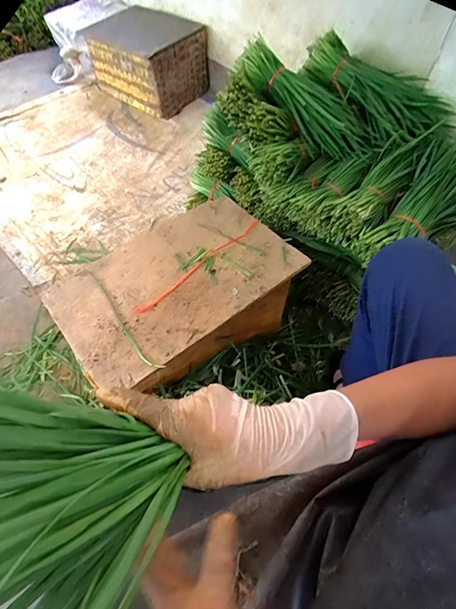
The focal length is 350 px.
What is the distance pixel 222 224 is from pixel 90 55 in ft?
4.75

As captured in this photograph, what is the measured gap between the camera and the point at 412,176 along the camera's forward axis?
782 millimetres

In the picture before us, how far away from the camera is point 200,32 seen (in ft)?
4.87

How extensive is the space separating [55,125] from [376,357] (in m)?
1.71

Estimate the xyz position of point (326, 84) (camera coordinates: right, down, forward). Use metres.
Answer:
(0.258, -0.574, 0.920)

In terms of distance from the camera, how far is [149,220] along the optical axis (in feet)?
4.26

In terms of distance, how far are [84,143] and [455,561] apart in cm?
173.9

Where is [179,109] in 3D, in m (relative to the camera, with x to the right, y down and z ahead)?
(-0.228, -0.905, 1.641)

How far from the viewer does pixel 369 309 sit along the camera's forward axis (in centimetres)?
61.4

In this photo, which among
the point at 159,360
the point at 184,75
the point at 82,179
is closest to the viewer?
the point at 159,360

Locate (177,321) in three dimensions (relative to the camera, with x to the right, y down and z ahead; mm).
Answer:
(-96, 33, 677)

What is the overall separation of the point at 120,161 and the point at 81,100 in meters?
0.53

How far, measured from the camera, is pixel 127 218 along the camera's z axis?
1315 mm

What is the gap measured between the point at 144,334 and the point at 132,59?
53.94 inches

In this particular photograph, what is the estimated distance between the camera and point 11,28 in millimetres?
1850

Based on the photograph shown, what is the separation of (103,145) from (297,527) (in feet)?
5.20

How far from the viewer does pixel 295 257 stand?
2.533 ft

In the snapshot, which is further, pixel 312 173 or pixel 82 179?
pixel 82 179

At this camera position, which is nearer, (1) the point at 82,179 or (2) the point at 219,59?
(1) the point at 82,179

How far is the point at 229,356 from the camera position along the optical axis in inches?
34.36

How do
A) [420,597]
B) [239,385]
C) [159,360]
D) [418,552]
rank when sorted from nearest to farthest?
[420,597], [418,552], [159,360], [239,385]

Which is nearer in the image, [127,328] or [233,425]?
[233,425]

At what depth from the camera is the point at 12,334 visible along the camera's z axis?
1.04m
